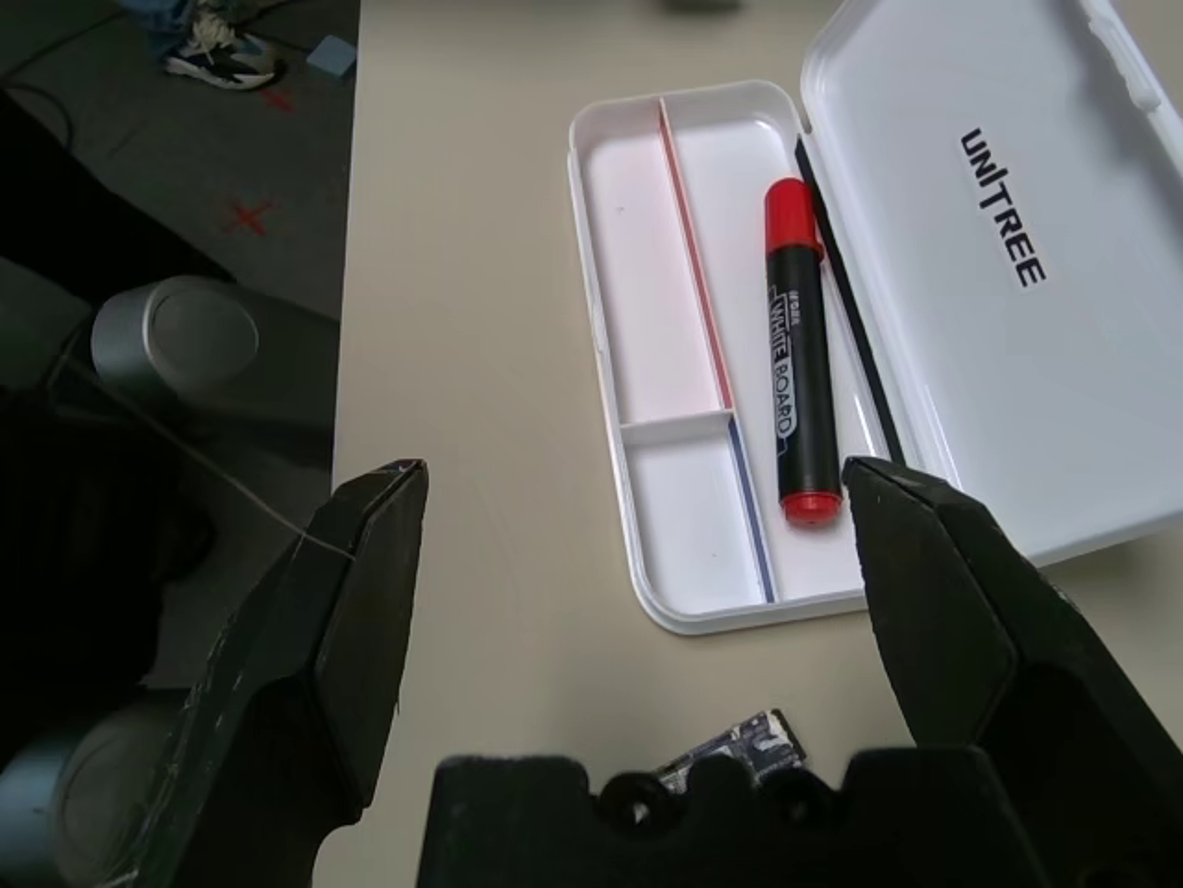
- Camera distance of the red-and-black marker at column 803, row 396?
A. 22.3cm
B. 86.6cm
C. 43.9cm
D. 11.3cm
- A
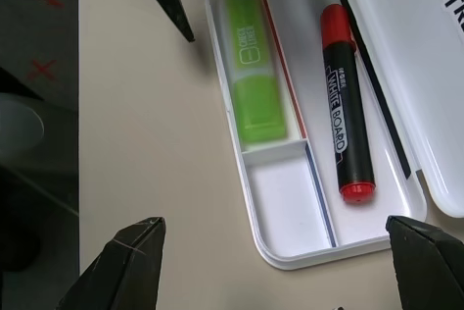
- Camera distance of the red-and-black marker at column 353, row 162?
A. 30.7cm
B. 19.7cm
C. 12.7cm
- B
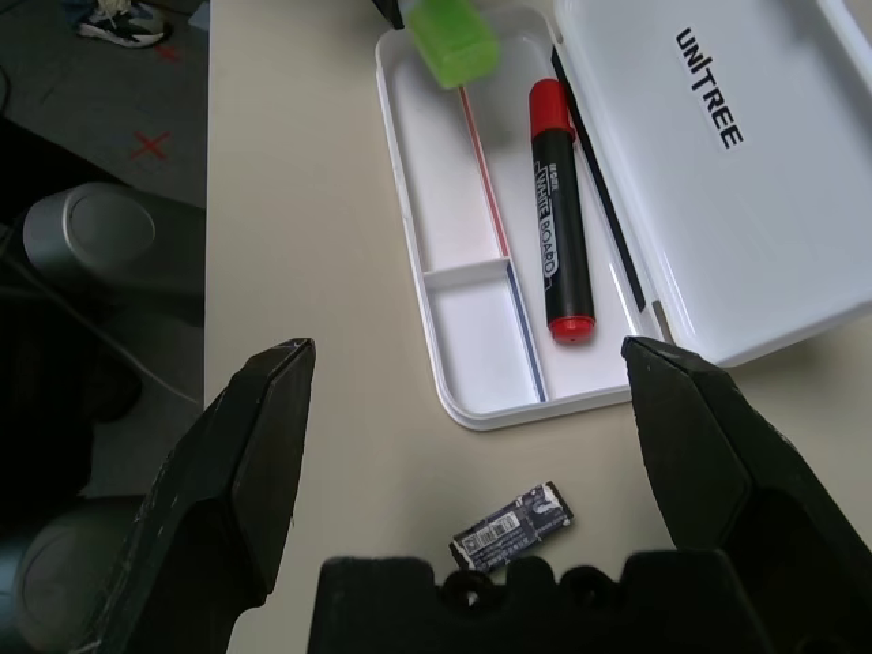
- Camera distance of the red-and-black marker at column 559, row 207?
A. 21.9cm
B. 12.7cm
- A
